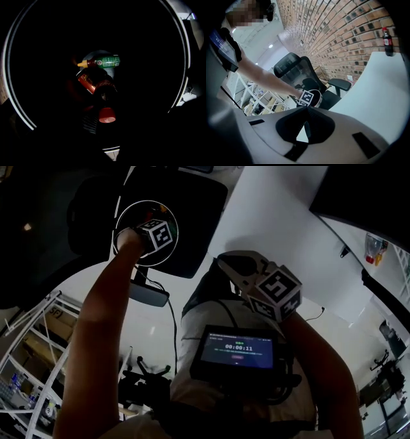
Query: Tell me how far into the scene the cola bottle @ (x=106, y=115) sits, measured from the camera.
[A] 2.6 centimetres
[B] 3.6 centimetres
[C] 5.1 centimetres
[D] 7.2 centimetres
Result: [D] 7.2 centimetres
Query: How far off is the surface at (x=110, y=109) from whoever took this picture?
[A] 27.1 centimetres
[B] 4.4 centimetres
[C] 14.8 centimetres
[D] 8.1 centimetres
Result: [D] 8.1 centimetres
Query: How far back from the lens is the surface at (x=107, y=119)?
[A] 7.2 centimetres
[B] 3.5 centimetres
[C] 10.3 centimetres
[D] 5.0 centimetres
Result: [A] 7.2 centimetres
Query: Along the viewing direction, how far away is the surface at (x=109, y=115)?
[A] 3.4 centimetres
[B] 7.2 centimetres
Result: [B] 7.2 centimetres
